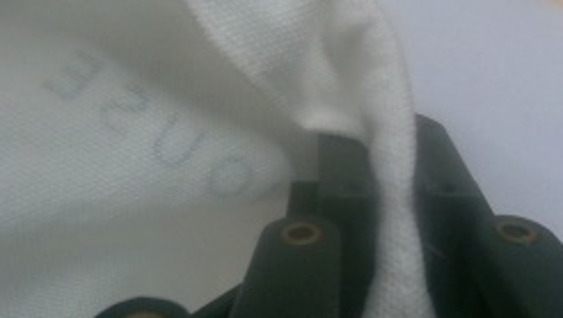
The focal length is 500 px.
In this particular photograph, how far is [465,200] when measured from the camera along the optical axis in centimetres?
7.9

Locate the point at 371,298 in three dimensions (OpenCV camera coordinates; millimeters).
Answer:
(15, 22, 80)

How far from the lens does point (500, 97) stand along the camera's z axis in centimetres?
23.0

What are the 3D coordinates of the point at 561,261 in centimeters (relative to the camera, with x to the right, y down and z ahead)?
(3.7, 1.4, 6.3)

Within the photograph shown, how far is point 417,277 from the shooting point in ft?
0.26

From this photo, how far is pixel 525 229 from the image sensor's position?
71 millimetres

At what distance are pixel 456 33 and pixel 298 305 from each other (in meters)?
0.23

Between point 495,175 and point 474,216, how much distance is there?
0.476 ft

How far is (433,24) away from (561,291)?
223mm

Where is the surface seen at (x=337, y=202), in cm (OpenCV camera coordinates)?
(0.9, 0.7, 8.2)

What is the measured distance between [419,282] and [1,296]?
0.12 meters

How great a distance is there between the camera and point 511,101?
0.750 ft

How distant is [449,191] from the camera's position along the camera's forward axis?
8.1 cm

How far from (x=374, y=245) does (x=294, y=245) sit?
0.02 metres

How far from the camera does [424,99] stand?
9.02 inches

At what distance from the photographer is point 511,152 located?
0.700 feet

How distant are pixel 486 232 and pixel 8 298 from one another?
12.7 centimetres

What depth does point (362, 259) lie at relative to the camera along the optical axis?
0.264ft
